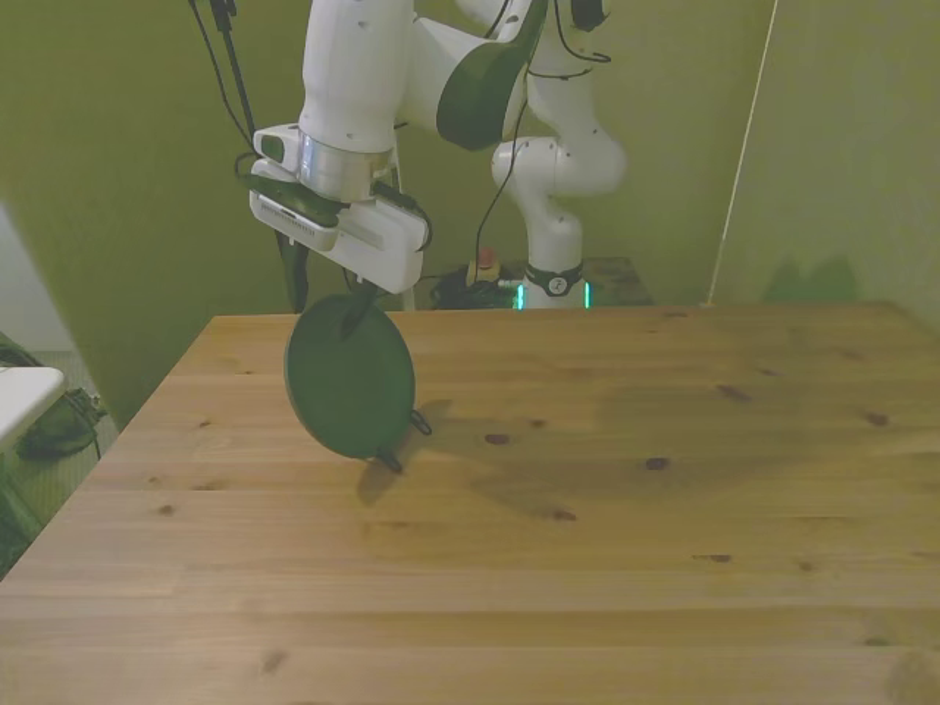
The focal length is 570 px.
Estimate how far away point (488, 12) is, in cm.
65.2
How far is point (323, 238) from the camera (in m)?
0.575
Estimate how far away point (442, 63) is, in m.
0.510
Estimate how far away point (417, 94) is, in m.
0.526
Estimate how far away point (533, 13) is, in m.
0.581
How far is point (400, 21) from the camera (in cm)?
45.1
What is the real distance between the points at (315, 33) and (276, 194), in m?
0.175
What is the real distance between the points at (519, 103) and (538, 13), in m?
0.121
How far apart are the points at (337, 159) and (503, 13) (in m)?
0.288
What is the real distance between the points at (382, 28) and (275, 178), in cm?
19.8
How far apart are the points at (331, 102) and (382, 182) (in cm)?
8.9
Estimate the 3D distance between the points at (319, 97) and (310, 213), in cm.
12.5
